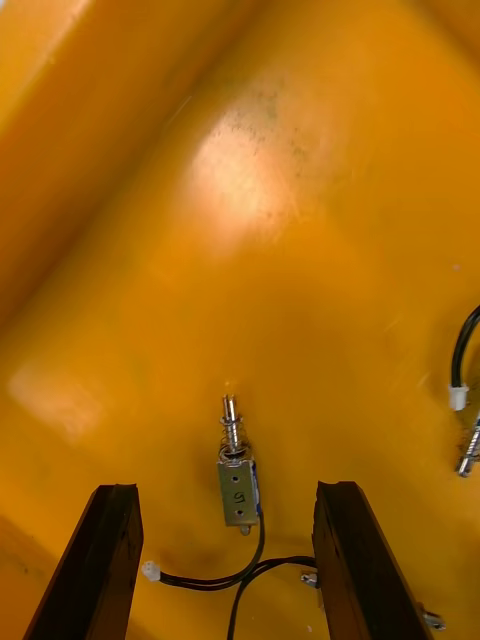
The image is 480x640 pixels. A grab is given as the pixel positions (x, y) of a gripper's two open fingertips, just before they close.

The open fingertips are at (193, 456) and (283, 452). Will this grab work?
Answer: Yes

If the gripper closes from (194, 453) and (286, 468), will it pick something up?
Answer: Yes

